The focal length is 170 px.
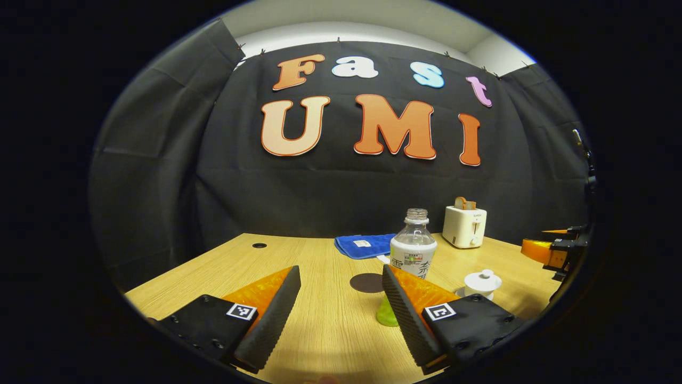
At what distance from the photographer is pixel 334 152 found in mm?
640

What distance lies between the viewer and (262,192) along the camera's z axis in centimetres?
63.0

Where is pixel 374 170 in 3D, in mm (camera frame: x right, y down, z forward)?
(130, -112, 651)

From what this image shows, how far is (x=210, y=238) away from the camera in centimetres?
60.0

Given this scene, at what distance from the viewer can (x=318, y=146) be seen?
0.64m

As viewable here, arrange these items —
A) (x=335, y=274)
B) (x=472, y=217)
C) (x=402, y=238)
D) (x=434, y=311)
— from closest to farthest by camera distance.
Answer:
(x=434, y=311)
(x=402, y=238)
(x=335, y=274)
(x=472, y=217)

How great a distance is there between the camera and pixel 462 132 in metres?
0.66

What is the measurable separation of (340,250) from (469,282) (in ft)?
1.43

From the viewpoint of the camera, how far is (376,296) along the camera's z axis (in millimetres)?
291

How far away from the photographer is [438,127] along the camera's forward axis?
25.79 inches

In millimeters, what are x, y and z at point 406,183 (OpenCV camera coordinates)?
(268, -58, 664)

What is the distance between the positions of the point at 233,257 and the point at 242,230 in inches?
9.02

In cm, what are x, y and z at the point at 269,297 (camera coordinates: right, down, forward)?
(-4.7, 7.6, 8.5)

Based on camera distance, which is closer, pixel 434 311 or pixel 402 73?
pixel 434 311

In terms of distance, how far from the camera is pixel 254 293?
0.09m

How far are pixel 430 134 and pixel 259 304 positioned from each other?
0.83 meters

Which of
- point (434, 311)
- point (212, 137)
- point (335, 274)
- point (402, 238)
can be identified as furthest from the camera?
point (212, 137)

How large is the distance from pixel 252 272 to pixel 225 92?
1.00 m

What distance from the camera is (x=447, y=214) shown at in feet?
2.11

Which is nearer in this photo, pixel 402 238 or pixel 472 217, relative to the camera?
pixel 402 238

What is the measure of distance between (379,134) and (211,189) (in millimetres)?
785

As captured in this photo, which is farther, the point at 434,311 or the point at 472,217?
the point at 472,217

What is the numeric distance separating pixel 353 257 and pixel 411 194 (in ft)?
1.23
